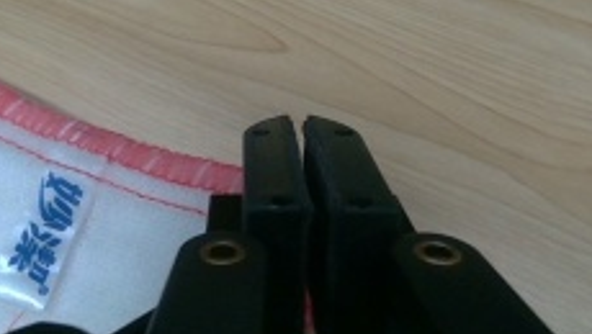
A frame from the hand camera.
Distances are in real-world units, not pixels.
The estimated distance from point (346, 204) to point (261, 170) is 0.7 inches.
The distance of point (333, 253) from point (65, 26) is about 4.7 inches.
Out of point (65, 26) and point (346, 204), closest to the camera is point (346, 204).
